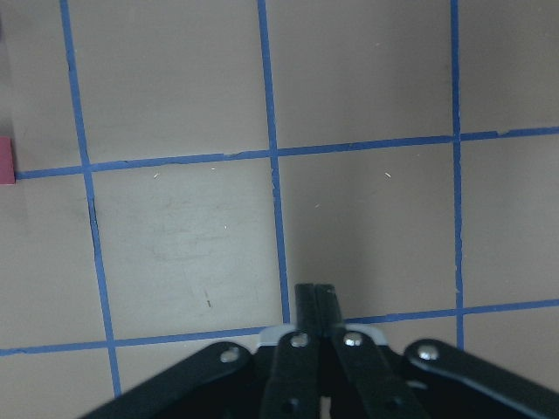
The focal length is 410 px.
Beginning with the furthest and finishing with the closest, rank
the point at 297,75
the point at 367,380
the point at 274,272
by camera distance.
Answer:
1. the point at 274,272
2. the point at 297,75
3. the point at 367,380

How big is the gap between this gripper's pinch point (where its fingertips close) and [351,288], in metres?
0.415

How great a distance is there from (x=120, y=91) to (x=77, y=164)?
11.0 centimetres

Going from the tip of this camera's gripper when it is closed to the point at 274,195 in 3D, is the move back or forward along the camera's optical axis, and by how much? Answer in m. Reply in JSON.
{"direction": "forward", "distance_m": 0.380}

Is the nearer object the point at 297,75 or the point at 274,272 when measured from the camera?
the point at 297,75

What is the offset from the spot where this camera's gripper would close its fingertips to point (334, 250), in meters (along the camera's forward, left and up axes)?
(0.393, -0.054, -0.019)

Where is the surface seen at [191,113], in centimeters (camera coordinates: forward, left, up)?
(52.1, 12.1, 12.1)

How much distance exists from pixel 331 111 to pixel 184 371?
465 millimetres

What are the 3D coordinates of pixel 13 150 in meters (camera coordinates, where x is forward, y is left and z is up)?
(0.518, 0.348, 0.074)

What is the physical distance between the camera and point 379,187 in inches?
21.36

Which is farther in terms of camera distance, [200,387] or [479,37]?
[479,37]

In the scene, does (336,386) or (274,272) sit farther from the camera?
(274,272)

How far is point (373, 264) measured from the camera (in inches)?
21.92

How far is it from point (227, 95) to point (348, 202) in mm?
209

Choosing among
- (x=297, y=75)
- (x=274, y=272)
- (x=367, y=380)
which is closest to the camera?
(x=367, y=380)

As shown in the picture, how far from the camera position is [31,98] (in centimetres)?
51.0

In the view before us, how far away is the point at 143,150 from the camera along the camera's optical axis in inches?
20.66

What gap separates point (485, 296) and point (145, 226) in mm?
475

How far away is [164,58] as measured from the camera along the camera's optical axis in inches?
20.08

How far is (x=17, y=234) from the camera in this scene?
53.3cm

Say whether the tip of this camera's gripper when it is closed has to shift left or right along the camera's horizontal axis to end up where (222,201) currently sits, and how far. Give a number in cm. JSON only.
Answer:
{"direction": "left", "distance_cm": 9.6}

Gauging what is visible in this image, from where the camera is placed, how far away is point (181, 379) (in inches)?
3.80

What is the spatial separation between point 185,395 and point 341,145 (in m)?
0.468

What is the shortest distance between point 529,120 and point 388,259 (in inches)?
10.28

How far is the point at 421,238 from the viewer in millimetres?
554

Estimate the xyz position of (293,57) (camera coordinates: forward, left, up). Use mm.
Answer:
(516, -9, 191)

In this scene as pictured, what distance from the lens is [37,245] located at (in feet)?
1.760
